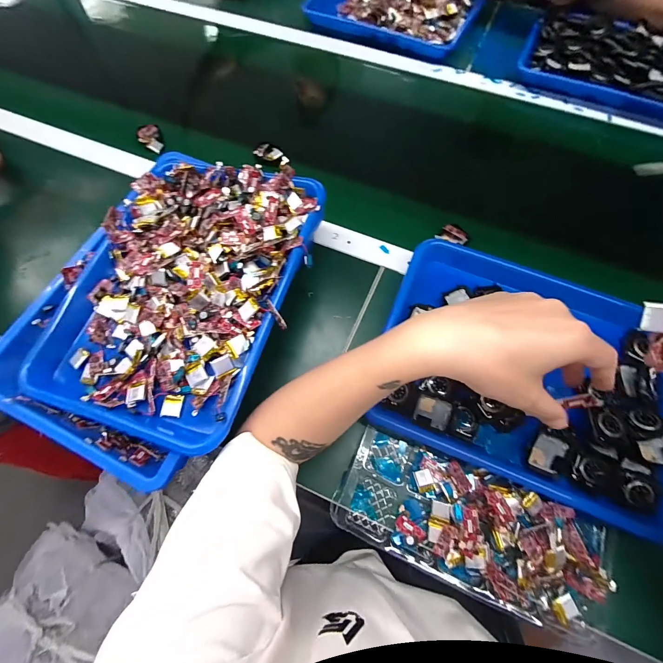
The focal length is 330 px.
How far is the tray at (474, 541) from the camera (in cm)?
32.5
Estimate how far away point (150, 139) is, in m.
0.554
